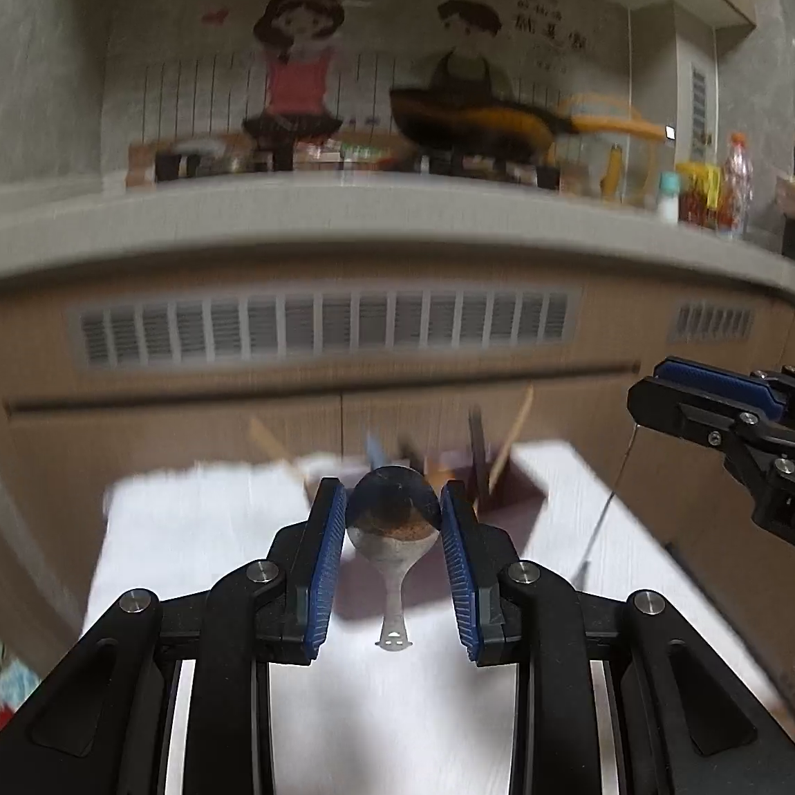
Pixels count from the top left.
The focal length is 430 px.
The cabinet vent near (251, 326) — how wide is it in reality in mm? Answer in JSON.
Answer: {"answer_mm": 70}
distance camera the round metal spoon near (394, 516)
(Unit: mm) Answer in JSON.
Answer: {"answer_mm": 112}
